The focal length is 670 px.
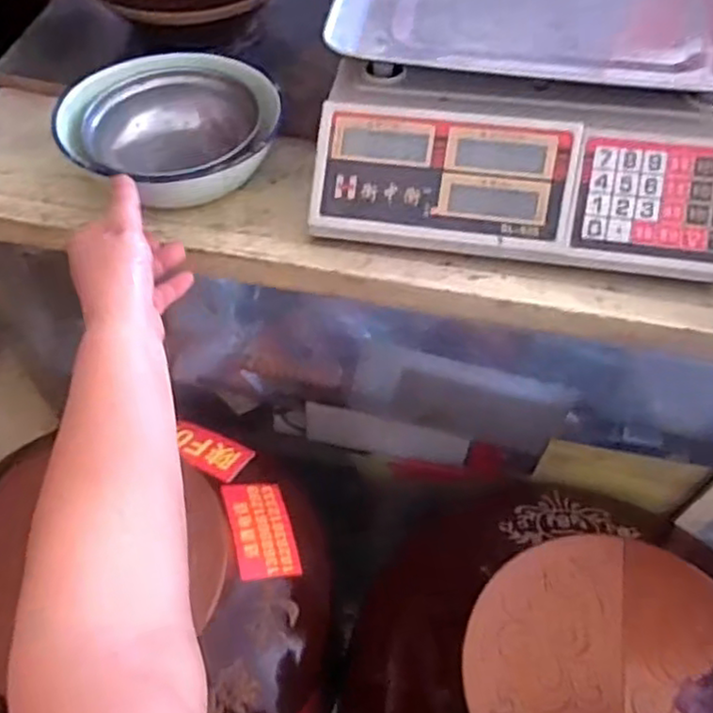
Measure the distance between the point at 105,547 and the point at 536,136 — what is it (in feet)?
1.336

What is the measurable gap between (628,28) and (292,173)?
28.0cm

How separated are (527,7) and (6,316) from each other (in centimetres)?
54.3

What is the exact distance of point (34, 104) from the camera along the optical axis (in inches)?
25.22

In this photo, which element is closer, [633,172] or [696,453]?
[633,172]

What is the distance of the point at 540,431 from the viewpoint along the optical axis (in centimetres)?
65.9

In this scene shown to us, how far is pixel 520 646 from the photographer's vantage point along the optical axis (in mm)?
505

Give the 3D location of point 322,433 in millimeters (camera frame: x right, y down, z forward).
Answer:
(-39, 87, 734)

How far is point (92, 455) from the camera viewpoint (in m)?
0.335

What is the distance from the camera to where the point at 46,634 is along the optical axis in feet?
0.886

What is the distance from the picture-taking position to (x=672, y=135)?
1.706 feet

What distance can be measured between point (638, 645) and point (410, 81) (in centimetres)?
46.7

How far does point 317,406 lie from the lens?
0.707m

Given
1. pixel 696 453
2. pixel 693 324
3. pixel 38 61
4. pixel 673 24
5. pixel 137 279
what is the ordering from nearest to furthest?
1. pixel 137 279
2. pixel 693 324
3. pixel 673 24
4. pixel 696 453
5. pixel 38 61

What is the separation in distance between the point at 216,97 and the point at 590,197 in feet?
1.020

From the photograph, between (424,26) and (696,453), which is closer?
(424,26)

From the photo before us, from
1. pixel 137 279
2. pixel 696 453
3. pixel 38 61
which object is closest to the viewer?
pixel 137 279

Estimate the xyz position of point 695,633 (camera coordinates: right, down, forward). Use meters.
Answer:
(0.259, 0.214, 0.509)

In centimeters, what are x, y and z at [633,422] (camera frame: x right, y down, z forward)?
(25.2, 6.4, 63.0)

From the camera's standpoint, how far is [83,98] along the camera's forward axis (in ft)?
1.838

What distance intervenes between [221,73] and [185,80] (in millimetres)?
30

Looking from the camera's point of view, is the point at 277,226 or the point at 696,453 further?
the point at 696,453

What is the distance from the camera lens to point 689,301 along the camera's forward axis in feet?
1.708
